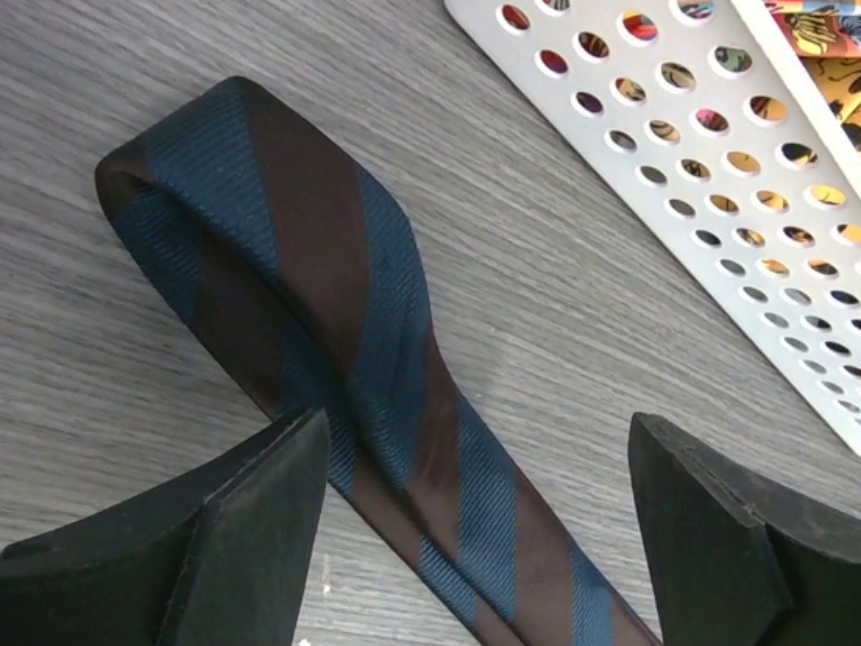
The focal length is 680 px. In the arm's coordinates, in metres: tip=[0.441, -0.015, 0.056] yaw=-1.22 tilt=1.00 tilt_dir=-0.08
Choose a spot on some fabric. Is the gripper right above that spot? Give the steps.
Fabric: pixel (261, 225)
Where the gripper would land: (415, 414)
Error right in the image ≈ -0.043 m
Error up in the image ≈ 0.041 m
Image right, in the arm's axes = (cos(yaw), sin(yaw)) = (cos(-1.22), sin(-1.22)) = (0.344, -0.939)
Image up, in the arm's axes = (-sin(yaw), cos(yaw)) = (0.939, 0.344)
Move = error right * image right + error up * image up = -0.043 * (0.344, -0.939) + 0.041 * (0.939, 0.344) = (0.024, 0.054) m
New position = tip + move = (0.441, -0.015) + (0.024, 0.054) = (0.465, 0.039) m
Length of the move = sqrt(0.024^2 + 0.054^2) = 0.059 m
Lined up (within 0.02 m)? 0.059 >= 0.02, so no
